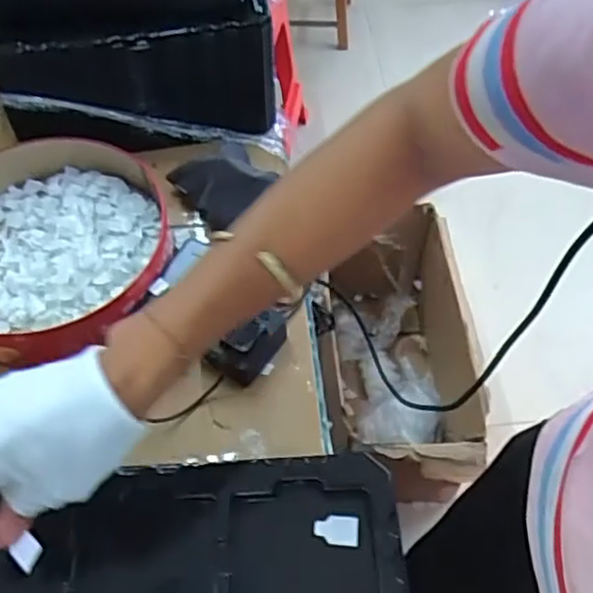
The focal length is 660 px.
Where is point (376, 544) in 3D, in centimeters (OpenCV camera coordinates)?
(5.3, 16.4, 44.9)

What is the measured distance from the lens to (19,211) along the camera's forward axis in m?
0.81

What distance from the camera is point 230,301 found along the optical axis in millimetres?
384

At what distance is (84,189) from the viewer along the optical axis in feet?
2.68

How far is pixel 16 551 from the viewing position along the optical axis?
400 mm

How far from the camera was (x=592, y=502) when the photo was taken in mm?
421

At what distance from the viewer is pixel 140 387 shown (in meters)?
0.37

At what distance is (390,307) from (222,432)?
34.72 inches

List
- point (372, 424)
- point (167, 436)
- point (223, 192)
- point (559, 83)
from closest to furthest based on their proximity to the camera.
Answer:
1. point (559, 83)
2. point (167, 436)
3. point (223, 192)
4. point (372, 424)

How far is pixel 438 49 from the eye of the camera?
2.42 m

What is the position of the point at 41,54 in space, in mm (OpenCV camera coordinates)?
(-293, -279, 746)

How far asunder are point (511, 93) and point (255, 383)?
46.3 cm

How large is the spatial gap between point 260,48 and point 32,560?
615mm

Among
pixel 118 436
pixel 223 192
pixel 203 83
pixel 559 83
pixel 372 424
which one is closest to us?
pixel 559 83

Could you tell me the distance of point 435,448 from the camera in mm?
1078

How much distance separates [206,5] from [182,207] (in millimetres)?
239

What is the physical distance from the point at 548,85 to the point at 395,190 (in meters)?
0.12

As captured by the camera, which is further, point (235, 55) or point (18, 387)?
point (235, 55)

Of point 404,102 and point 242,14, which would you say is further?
point 242,14

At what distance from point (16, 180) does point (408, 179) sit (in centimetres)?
60.9

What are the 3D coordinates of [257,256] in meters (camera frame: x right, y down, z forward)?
(-0.023, -0.023, 0.388)

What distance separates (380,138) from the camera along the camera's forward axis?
0.39 meters

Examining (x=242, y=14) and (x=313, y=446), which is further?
(x=242, y=14)
